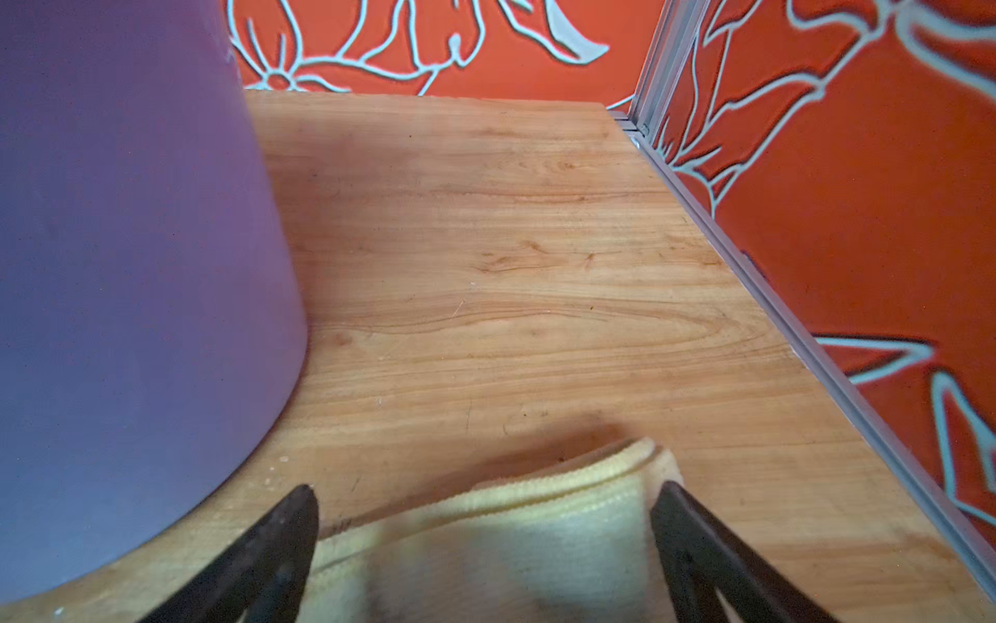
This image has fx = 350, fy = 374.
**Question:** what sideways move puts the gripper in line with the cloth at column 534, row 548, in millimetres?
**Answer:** 14 right

